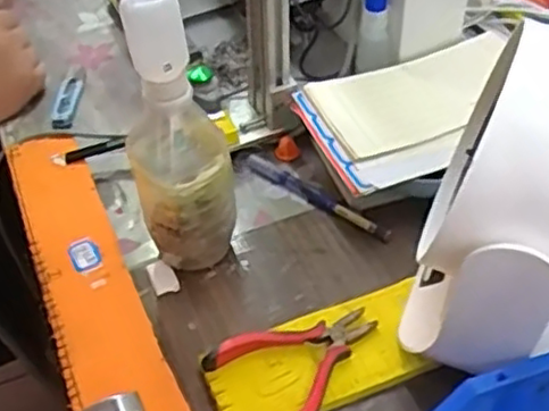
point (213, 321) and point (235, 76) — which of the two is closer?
point (213, 321)

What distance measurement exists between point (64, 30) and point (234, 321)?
19.34 inches

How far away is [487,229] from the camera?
1.256 ft

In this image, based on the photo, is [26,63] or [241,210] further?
[26,63]

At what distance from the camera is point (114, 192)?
2.113 feet

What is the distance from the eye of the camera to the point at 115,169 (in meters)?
0.679

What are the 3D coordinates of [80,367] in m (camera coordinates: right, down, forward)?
(-0.131, 0.109, 0.489)

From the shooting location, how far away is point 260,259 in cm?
58.1

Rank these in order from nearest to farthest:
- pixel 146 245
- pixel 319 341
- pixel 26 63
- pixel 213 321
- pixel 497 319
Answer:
1. pixel 497 319
2. pixel 319 341
3. pixel 213 321
4. pixel 146 245
5. pixel 26 63

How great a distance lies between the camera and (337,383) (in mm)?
478

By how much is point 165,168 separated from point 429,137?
213 millimetres

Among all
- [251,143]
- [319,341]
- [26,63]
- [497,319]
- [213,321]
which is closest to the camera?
[497,319]

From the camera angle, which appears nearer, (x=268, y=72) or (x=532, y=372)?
(x=532, y=372)

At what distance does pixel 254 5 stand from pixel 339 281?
0.226 metres

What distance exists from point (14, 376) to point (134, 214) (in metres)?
0.860

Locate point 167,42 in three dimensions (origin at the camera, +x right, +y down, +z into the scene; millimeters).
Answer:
(-64, -98, 443)

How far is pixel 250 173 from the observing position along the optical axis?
2.146 feet

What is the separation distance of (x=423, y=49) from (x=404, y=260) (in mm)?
215

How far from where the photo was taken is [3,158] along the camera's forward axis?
66.3 centimetres

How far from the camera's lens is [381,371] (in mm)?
489

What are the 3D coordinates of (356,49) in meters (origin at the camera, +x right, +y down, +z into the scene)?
(0.072, -0.138, 0.667)

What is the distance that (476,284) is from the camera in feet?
1.286

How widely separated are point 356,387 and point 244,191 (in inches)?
8.74
